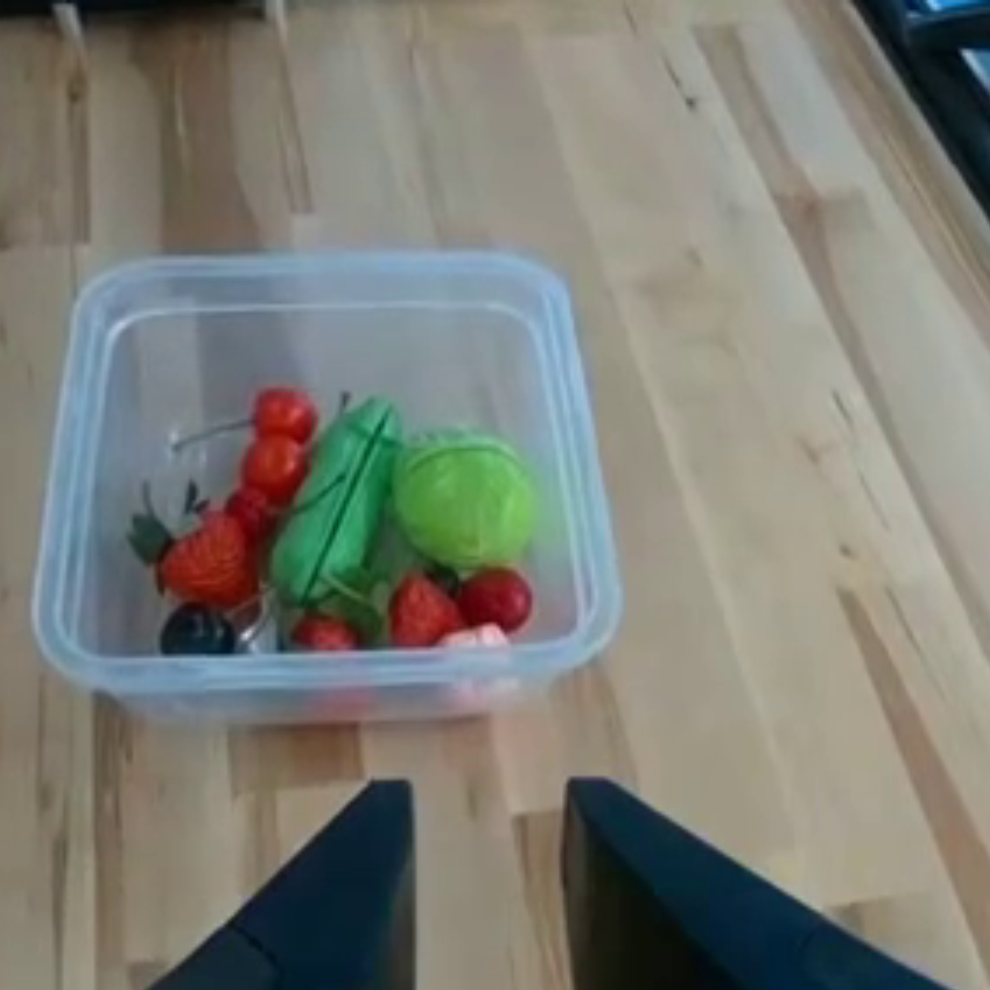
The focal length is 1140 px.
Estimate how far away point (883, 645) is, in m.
0.399
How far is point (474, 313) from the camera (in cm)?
41.5
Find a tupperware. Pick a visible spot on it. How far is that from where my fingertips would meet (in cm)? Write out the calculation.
Where the fingertips would meet: at (506, 827), depth ~ 10.9 cm
Tupperware: at (316, 474), depth ~ 39.4 cm
Forward = object depth - fingertip depth = 39.4 - 10.9 = 28.5 cm
Right of the fingertips ~ -3.8 cm
Down from the fingertips ~ -7.4 cm
Distance = sqrt(forward**2 + right**2 + down**2) = sqrt(28.5**2 + (-3.8)**2 + (-7.4)**2) = 29.7 cm
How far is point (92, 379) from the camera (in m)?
0.373
